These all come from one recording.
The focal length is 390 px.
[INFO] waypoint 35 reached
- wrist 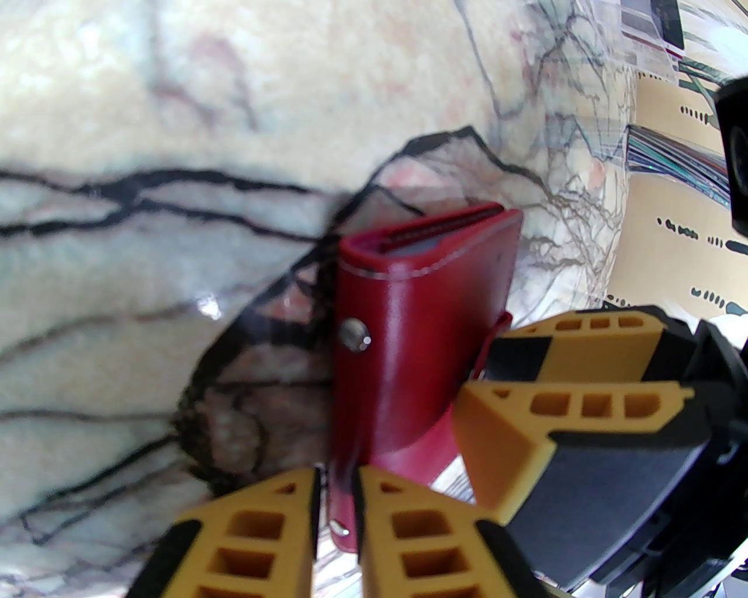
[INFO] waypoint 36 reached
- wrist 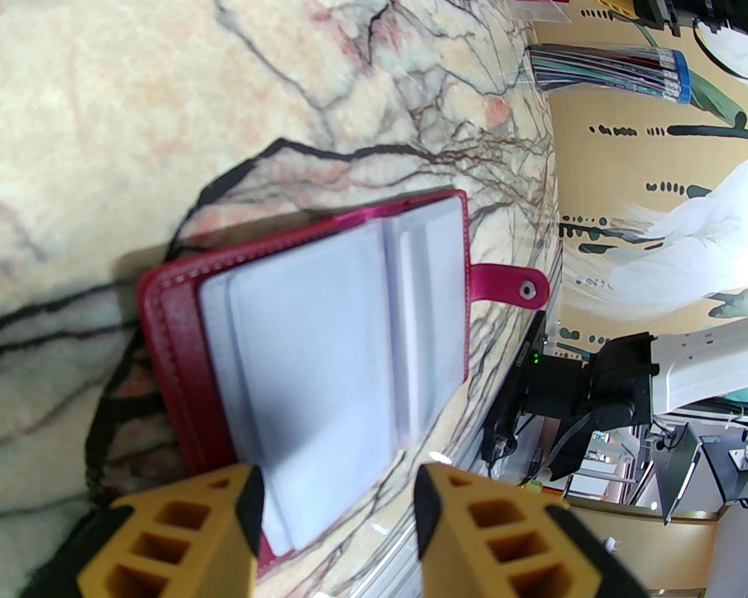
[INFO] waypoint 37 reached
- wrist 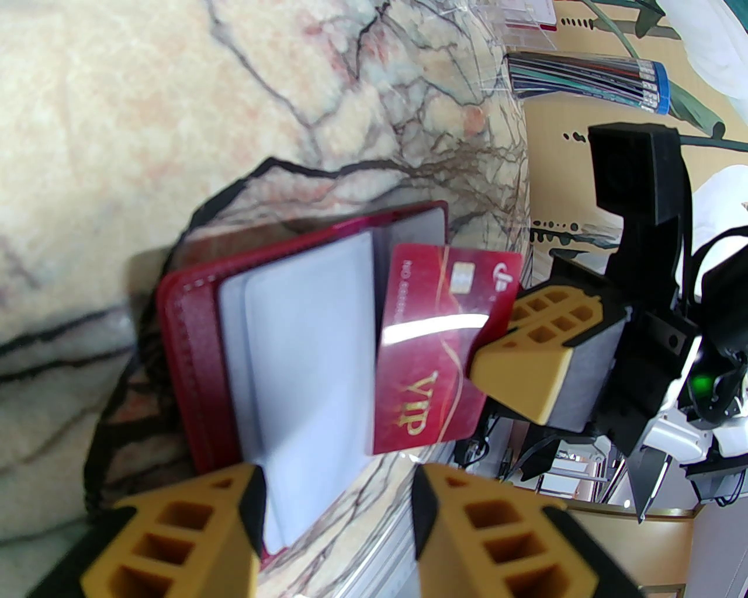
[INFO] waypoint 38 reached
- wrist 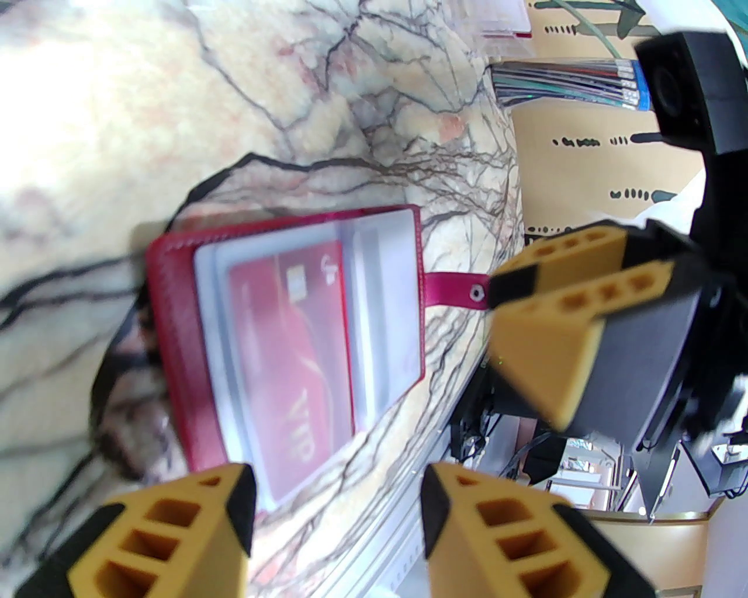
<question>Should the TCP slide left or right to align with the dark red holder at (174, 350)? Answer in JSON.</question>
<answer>{"result": "left"}</answer>
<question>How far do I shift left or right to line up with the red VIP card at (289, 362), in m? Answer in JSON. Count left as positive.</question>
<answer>{"left_m": 0.009}</answer>
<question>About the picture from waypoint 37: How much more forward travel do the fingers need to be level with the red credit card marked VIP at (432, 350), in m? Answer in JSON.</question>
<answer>{"result_m": 0.049}</answer>
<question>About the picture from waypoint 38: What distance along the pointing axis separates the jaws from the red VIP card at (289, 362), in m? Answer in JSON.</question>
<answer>{"result_m": 0.041}</answer>
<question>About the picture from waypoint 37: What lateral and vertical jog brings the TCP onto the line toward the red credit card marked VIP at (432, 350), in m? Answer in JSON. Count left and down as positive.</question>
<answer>{"left_m": -0.041, "down_m": 0.000}</answer>
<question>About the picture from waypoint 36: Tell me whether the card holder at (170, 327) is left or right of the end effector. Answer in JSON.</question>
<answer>{"result": "left"}</answer>
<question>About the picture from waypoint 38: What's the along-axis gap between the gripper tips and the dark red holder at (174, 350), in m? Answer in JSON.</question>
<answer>{"result_m": 0.017}</answer>
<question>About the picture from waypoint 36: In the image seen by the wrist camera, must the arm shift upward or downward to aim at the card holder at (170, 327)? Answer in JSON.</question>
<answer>{"result": "up"}</answer>
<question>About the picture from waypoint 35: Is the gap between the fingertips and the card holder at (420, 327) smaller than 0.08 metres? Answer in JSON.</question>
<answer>{"result": true}</answer>
